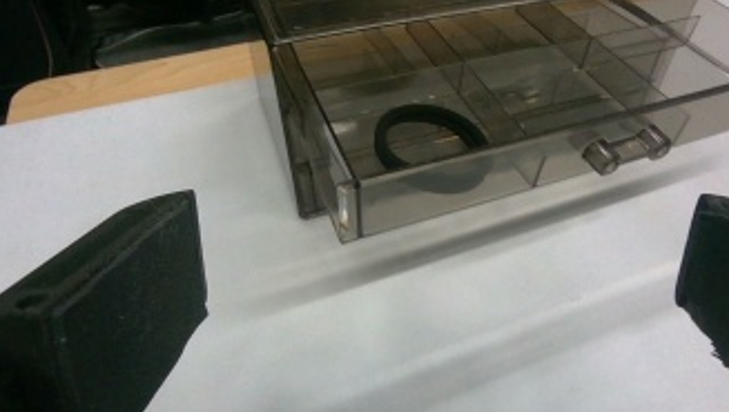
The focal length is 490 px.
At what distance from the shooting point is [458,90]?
228 millimetres

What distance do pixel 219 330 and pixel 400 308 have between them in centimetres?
8.4

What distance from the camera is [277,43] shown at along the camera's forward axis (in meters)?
0.197

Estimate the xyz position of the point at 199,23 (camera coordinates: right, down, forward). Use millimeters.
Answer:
(-605, -674, 1797)

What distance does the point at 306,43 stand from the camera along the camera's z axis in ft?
0.664

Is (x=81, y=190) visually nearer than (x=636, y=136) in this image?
No

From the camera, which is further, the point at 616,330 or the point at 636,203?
the point at 636,203

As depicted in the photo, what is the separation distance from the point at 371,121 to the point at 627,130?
10.7 cm

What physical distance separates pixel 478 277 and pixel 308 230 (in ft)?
0.308

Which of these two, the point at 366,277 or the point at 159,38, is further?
the point at 159,38

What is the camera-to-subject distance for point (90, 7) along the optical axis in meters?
1.873

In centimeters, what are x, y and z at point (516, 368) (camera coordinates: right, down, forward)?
(6.6, 7.1, 20.8)

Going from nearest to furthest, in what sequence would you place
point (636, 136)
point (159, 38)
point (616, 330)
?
point (636, 136), point (616, 330), point (159, 38)

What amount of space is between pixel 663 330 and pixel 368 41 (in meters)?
0.189

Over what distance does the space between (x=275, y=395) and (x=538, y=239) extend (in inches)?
6.03

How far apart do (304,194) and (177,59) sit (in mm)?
254

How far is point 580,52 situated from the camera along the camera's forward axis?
23.6 centimetres

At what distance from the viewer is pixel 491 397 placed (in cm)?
20.0

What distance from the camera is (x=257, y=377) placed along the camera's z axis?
211 millimetres

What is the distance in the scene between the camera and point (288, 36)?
199mm

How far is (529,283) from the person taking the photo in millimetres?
237

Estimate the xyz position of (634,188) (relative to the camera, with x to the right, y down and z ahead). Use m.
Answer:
(0.163, -0.011, 0.281)

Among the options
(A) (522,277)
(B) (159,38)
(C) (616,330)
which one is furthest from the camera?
(B) (159,38)
